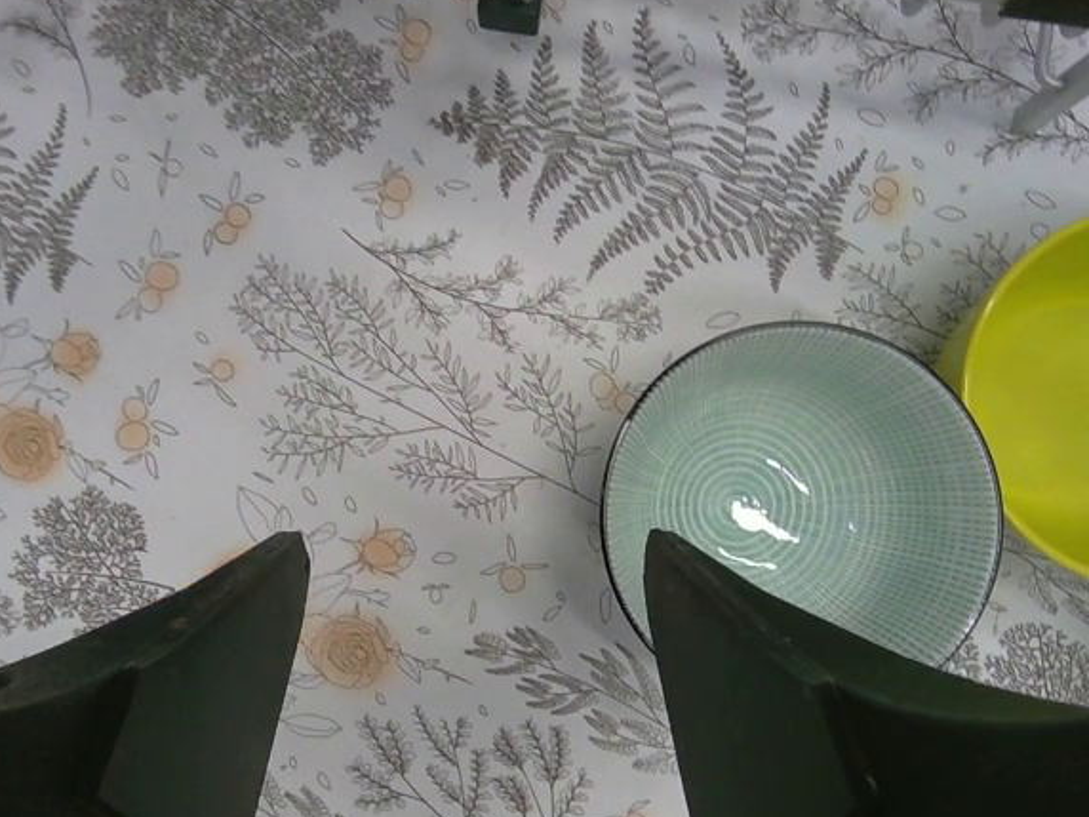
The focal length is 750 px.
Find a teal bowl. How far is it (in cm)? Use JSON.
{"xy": [804, 450], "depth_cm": 24.3}
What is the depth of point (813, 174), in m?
0.269
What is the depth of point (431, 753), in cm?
27.1
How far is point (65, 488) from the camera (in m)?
0.280
